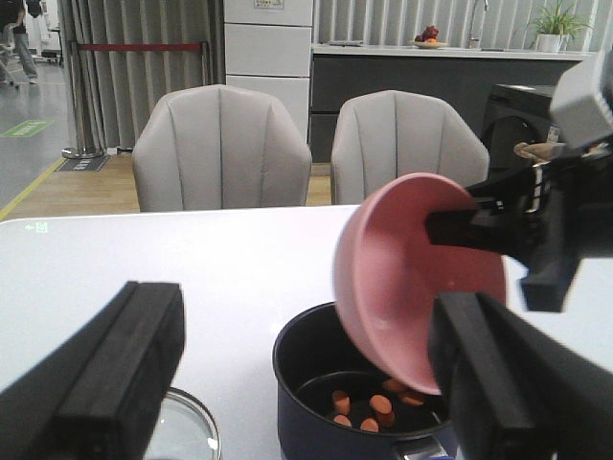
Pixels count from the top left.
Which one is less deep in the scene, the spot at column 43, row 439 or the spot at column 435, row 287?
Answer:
spot at column 43, row 439
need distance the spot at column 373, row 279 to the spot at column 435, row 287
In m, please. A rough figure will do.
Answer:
0.05
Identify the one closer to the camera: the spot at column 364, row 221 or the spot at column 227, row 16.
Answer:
spot at column 364, row 221
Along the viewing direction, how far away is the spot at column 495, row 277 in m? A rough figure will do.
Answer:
0.32
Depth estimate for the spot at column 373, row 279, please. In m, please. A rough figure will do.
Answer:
0.33
